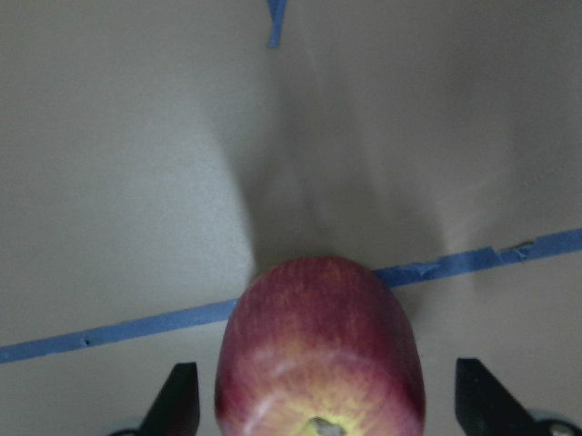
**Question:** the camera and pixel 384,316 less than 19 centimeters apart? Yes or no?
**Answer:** yes

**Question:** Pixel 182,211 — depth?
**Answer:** 17.0 centimeters

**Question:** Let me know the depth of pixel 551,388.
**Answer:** 19.0 centimeters

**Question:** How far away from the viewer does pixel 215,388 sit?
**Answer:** 13.7 centimeters

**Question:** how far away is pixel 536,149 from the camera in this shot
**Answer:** 14.7 centimeters

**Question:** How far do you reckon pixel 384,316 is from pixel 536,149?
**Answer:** 7.9 centimeters

